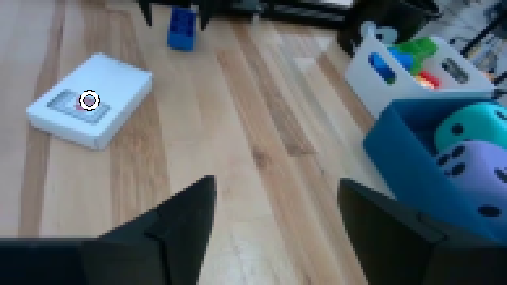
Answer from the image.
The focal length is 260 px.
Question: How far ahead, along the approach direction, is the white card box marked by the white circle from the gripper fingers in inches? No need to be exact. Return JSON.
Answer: {"result_in": 5}

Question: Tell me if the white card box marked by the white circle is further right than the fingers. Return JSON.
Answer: {"result": false}

